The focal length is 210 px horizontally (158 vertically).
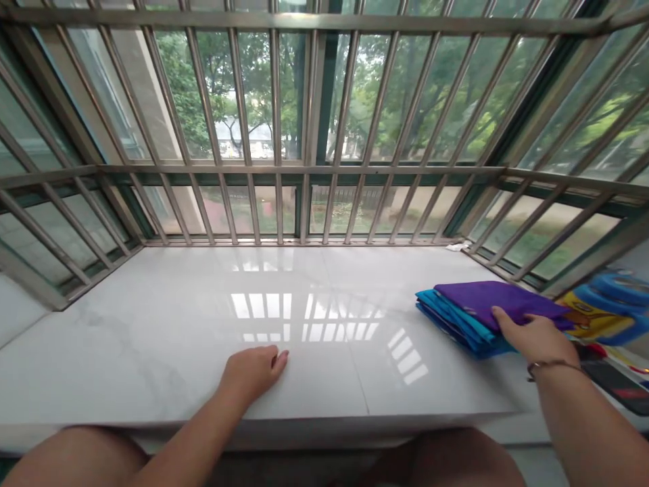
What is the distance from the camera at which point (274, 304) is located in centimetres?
132.8

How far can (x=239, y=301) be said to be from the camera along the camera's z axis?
1.226 metres

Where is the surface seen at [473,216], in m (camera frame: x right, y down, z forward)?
(0.626, -0.160, 1.011)

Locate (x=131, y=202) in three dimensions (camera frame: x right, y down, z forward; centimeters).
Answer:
(-81.3, -22.5, 75.7)

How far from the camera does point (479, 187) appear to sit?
0.943 meters

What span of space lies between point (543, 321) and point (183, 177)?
3.637ft

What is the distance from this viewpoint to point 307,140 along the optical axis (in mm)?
645

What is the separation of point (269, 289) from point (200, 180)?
83.6 centimetres

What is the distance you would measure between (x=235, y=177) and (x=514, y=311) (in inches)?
38.32

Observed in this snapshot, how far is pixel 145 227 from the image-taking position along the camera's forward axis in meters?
0.876

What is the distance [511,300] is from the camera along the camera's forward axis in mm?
609

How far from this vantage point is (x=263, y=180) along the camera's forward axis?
2.583 feet

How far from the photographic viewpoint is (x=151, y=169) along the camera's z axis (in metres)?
0.608

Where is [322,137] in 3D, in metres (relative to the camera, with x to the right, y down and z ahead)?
(-0.013, -0.470, 0.688)

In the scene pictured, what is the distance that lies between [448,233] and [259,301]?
112.9cm

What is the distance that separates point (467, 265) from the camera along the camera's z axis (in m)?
1.023
